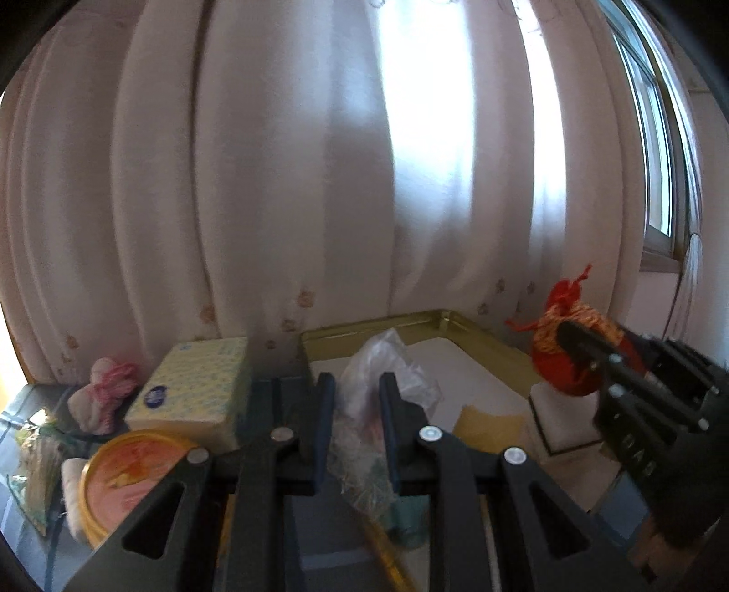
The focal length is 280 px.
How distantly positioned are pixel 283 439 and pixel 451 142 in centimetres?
30.4

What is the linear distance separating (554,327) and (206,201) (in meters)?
0.291

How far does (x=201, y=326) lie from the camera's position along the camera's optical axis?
265 mm

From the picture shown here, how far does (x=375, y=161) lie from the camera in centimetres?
23.2

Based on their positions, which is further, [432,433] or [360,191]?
[360,191]

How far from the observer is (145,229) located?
19.8 centimetres

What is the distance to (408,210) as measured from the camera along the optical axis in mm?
267

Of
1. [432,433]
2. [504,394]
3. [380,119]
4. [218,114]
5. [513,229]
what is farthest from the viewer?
[513,229]

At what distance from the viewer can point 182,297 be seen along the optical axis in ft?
0.801

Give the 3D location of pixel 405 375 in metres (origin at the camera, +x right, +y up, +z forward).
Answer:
(0.024, -0.031, 0.136)

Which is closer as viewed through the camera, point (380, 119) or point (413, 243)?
point (380, 119)

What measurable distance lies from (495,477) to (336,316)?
0.252 metres

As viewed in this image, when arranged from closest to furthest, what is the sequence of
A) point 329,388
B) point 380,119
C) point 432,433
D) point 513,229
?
point 432,433 → point 329,388 → point 380,119 → point 513,229

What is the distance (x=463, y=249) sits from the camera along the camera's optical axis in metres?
0.302

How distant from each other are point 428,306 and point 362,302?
86 millimetres

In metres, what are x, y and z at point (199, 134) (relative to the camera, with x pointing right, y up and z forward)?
(-0.143, 0.161, 0.184)

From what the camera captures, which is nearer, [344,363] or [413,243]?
[413,243]

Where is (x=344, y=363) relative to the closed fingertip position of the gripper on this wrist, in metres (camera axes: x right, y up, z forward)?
(-0.015, -0.023, 0.183)

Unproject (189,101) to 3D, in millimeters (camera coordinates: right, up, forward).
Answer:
(-154, 194, 165)

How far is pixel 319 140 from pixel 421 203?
12.1 cm

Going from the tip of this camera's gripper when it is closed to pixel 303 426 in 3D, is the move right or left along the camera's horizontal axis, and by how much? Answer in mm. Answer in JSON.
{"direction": "left", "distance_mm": 17}

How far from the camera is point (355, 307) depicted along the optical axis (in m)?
0.303

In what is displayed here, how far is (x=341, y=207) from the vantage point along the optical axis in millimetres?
245

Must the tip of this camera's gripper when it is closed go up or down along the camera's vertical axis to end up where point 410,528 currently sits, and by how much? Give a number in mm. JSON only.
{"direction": "down", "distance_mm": 93}

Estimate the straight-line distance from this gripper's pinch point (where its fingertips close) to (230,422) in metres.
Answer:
0.115

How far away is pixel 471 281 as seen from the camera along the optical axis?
31.6 centimetres

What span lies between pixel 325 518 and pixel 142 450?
0.130 metres
